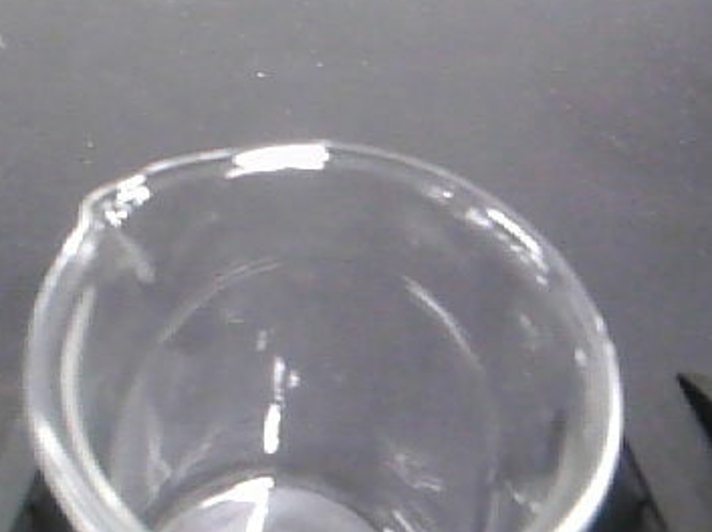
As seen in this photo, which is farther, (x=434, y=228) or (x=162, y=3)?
(x=162, y=3)

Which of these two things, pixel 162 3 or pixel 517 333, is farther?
pixel 162 3

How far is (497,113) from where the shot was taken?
205 millimetres

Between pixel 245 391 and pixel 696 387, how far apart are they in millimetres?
60

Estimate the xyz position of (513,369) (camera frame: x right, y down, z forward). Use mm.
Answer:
(18, 12, 113)

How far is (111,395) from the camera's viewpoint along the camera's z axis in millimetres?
109

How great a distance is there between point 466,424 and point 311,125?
0.292 feet

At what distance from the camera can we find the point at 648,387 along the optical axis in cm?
16.5

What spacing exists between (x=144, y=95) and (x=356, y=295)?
0.089 meters

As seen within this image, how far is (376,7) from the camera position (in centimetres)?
22.6

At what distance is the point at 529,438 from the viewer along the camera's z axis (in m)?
0.109

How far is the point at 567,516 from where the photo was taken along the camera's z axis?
0.087 meters

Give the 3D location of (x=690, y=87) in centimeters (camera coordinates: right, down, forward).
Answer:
(7.4, -3.9, 21.9)

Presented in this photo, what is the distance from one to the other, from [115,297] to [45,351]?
0.015 m

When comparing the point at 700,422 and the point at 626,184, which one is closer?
the point at 700,422

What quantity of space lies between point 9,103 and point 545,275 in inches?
4.84

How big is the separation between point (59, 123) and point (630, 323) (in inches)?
4.33

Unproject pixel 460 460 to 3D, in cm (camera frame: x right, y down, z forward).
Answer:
(1.3, 2.4, 12.7)

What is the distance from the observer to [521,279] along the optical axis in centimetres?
11.2

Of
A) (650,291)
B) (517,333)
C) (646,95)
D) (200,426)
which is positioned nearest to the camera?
(517,333)

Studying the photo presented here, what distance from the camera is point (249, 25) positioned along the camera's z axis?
0.215 m

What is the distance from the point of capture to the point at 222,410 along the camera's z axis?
0.136 metres

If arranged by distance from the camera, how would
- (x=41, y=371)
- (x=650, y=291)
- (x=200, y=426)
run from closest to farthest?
(x=41, y=371) → (x=200, y=426) → (x=650, y=291)
